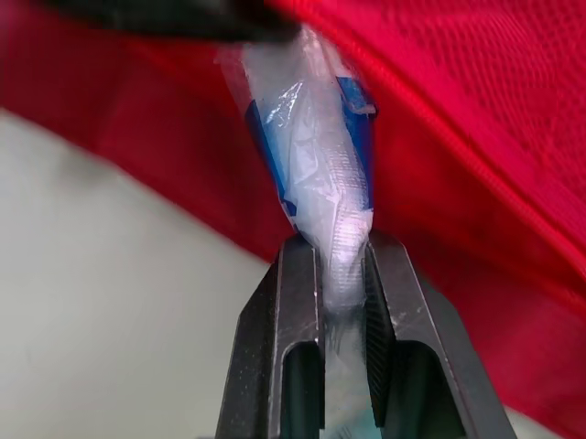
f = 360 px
which is deeper the spot at column 549, row 306 or the spot at column 372, row 207
Answer: The spot at column 549, row 306
Not the pixel distance, the real one: how far is the spot at column 372, row 207 from the spot at column 366, row 233?
Answer: 0.7 cm
How far does the camera sit from the spot at column 341, row 251?
Answer: 7.3 cm
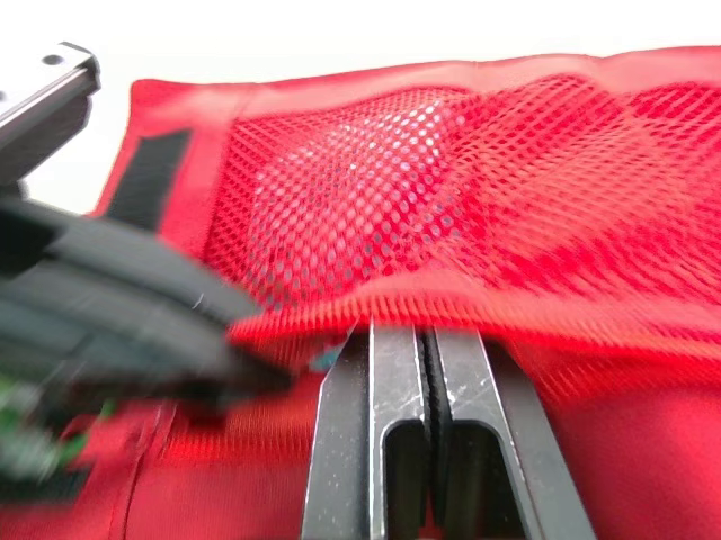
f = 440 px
which is deeper the spot at column 444, row 461 or the spot at column 108, row 377
Answer: The spot at column 108, row 377
Not the pixel distance, the real one: how far is the spot at column 412, row 401 from the spot at column 691, row 101?
Answer: 12.4 cm
How far does the camera sit from the spot at column 267, row 108?
Answer: 16.6 cm
